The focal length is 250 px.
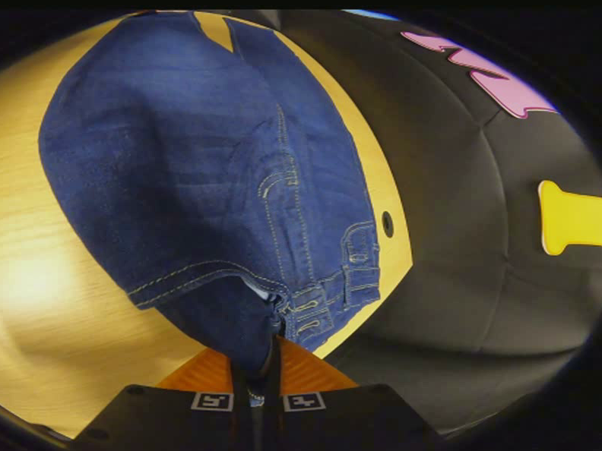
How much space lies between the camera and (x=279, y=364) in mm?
100

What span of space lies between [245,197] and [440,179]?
43.1 centimetres

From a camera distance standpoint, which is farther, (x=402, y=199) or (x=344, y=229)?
(x=402, y=199)

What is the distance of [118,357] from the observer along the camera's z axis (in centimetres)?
10.3

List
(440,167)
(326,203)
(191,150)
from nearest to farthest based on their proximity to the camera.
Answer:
(191,150) → (326,203) → (440,167)

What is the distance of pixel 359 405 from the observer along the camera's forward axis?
61 millimetres

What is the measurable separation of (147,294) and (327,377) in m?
0.115

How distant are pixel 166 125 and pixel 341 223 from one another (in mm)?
230

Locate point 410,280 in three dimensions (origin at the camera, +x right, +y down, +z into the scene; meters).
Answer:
(0.275, 0.142, 0.539)

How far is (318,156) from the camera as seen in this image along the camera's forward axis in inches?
11.79

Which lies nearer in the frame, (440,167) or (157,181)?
(157,181)

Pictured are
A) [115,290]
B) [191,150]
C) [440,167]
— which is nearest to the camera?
[115,290]

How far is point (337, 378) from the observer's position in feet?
0.290

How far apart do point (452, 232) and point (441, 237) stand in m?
0.033

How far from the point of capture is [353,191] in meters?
0.338

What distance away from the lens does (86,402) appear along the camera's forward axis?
0.214 ft

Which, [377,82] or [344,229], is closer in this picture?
[344,229]

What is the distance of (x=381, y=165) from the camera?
51.6 cm

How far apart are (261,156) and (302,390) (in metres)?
0.207

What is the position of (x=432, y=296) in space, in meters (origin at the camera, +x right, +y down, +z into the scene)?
(0.308, 0.169, 0.472)

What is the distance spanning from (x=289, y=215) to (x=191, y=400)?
19.0cm

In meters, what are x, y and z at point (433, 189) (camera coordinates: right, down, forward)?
(0.290, -0.093, 0.465)

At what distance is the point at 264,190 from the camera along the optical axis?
0.694 feet
